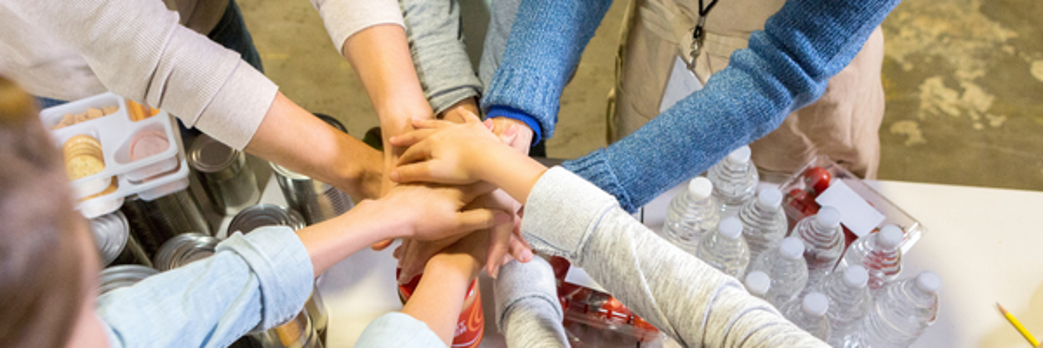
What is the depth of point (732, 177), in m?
0.961
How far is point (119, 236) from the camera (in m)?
0.799
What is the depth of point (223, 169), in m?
0.986
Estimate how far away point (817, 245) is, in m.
0.839
